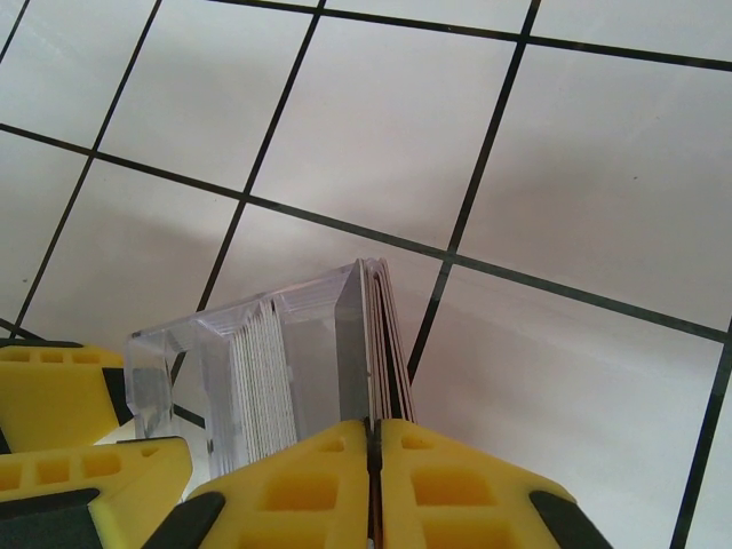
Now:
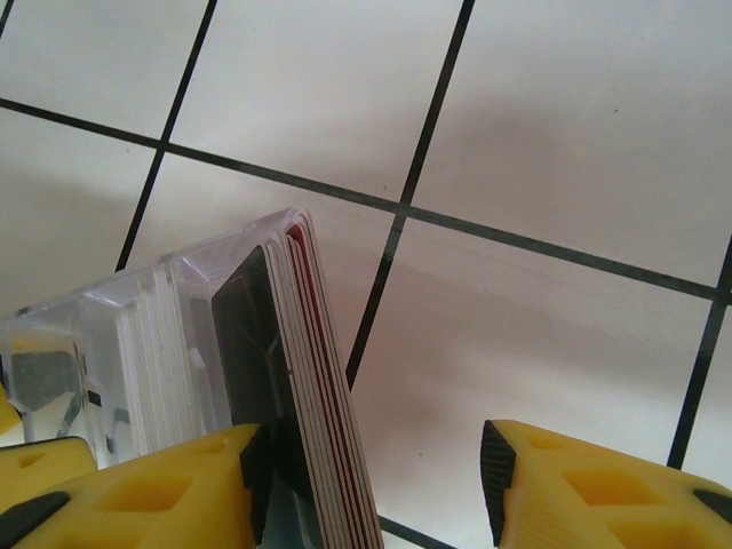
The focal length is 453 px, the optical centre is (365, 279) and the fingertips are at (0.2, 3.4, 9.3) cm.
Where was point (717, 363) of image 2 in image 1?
[729, 401]
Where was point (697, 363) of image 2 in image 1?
[710, 401]
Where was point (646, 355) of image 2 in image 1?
[664, 391]
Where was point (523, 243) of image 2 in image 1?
[555, 288]
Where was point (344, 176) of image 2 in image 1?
[400, 227]
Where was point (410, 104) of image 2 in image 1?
[456, 170]
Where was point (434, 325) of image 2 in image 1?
[475, 356]
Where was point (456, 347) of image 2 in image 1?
[495, 375]
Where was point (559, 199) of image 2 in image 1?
[586, 252]
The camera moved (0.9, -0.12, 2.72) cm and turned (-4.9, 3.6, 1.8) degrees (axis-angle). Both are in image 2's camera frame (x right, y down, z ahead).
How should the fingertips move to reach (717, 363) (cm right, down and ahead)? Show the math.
In image 1: (729, 401)
Lens distortion: small
Without the rotation = (729, 401) rotated by (4.9, -3.6, -1.8) degrees = (681, 345)
Disparity in x = 681 - 717 = -36 px
Pixels from centre = 681 - 365 = 316 px
Depth = (focal length * move right - pixels from centre * move ahead) / disparity = (453 * 0.9 - 316 * 2.72) / (-36) = (407.7 - 859.52) / (-36) = -451.82 / (-36) = 12.6 cm
Right of the camera = (x - centre x) * depth / focal length = (717 - 365) * 12.6 / 453 = 9.8 cm
Down from the camera = (y - centre y) * depth / focal length = (363 - 279) * 12.6 / 453 = 2.3 cm
From the fingertips = (right, down, depth) - fingertips = (9.8, 2.3, 12.6) - (0.2, 3.4, 9.3) = (9.6, -1.1, 3.3) cm
If I closed now, would that point be between the fingertips? no
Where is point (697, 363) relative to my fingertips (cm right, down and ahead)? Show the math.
In image 1: (710, 401)
Lens distortion: small
Without the rotation = (710, 401) rotated by (4.9, -3.6, -1.8) degrees = (664, 346)
Disparity in x = 664 - 697 = -33 px
Pixels from centre = 664 - 365 = 299 px
Depth = (focal length * move right - pixels from centre * move ahead) / disparity = (453 * 0.9 - 299 * 2.72) / (-33) = (407.7 - 813.28) / (-33) = -405.58 / (-33) = 12.3 cm
Right of the camera = (x - centre x) * depth / focal length = (697 - 365) * 12.3 / 453 = 9.0 cm
Down from the camera = (y - centre y) * depth / focal length = (363 - 279) * 12.3 / 453 = 2.3 cm
From the fingertips = (right, down, depth) - fingertips = (9.0, 2.3, 12.3) - (0.2, 3.4, 9.3) = (8.8, -1.1, 3.0) cm
If I closed now, would that point be between the fingertips? no
